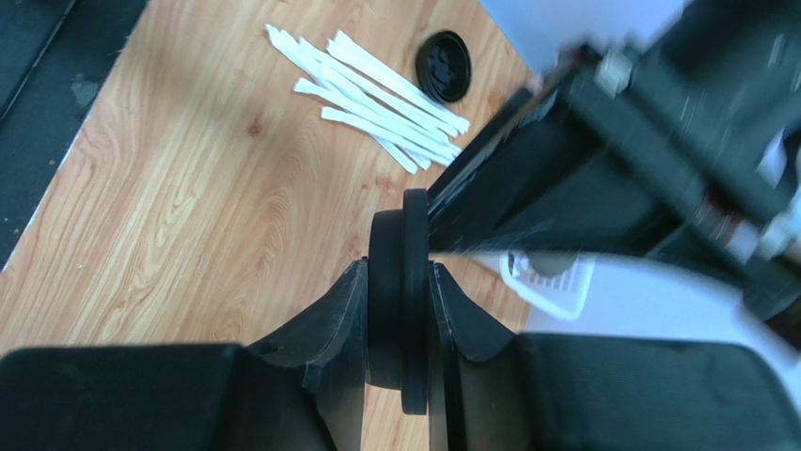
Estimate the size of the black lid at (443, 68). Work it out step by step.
True size ≈ 8.7 cm
Opposite edges: (443, 31), (443, 101)
Size in the image = 101 - 31 = 70 px
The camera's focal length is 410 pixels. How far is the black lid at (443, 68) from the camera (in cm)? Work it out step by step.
Distance = focal length * true size / size in the image = 410 * 8.7 / 70 = 51.0 cm
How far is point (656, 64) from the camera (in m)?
0.12
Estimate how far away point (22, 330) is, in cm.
28.1
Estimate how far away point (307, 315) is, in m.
0.10
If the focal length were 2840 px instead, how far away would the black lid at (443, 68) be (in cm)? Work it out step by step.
Distance = focal length * true size / size in the image = 2840 * 8.7 / 70 = 353.0 cm
